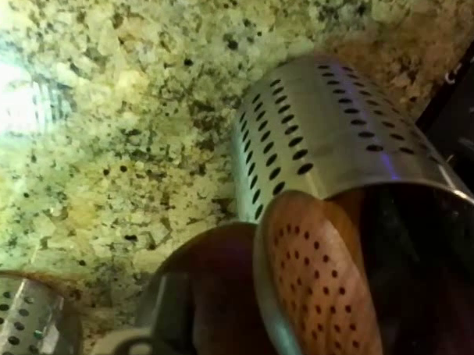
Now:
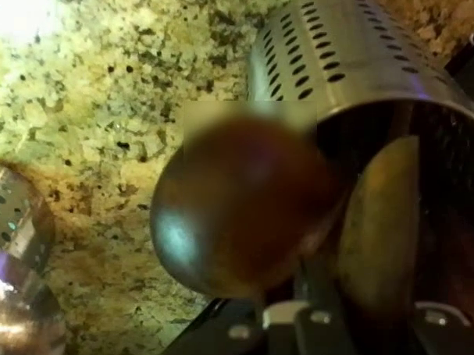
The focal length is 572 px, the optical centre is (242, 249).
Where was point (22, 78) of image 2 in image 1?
[25, 195]
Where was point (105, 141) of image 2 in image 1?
[113, 237]
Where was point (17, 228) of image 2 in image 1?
[43, 335]
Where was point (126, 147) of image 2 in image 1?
[134, 238]
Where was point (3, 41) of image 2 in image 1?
[2, 166]
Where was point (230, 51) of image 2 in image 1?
[215, 135]
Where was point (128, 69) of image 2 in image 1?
[122, 168]
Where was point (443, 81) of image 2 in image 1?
[411, 151]
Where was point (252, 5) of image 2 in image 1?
[227, 90]
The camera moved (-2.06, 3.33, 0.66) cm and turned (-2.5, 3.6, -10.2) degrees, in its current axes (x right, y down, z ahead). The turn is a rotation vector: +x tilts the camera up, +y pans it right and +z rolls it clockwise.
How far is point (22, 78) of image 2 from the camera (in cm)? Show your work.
Match in image 1: (25, 195)
Lens distortion: small
With the camera's turn undone = (25, 195) rotated by (2.5, -3.6, 10.2) degrees = (-3, 126)
Parallax in y = 126 - 78 = 48 px
Pixels from centre = 126 - 249 = -123 px
Depth = (focal length * move down - pixels from centre * move ahead) / parallax = (572 * 3.33 - (-123) * 0.66) / 48 = (1904.76 - (-81.18)) / 48 = 1985.94 / 48 = 41.4 cm
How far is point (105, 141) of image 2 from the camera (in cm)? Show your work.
Match in image 1: (113, 237)
Lens distortion: small
With the camera's turn undone = (113, 237) rotated by (2.5, -3.6, 10.2) degrees = (81, 185)
Parallax in y = 185 - 141 = 44 px
Pixels from centre = 185 - 249 = -64 px
Depth = (focal length * move down - pixels from centre * move ahead) / parallax = (572 * 3.33 - (-64) * 0.66) / 44 = (1904.76 - (-42.24)) / 44 = 1947 / 44 = 44.2 cm
